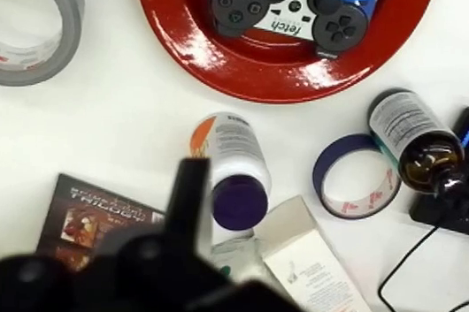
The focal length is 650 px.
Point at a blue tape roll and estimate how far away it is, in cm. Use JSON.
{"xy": [337, 152], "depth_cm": 63.9}
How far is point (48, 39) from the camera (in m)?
0.536
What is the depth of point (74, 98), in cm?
56.7
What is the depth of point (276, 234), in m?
0.643
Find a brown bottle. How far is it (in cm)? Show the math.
Position in the image: (411, 139)
Opposite edges: (390, 159), (443, 124)
Size in pixels = √((443 − 390)² + (159 − 124)²) = 64 px
Actual size ≈ 5.4 cm
Distance from the camera = focal length × actual size ÷ size in pixels = 650 × 5.4 ÷ 64 = 54.8 cm
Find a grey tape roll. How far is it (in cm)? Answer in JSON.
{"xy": [64, 5], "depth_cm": 48.4}
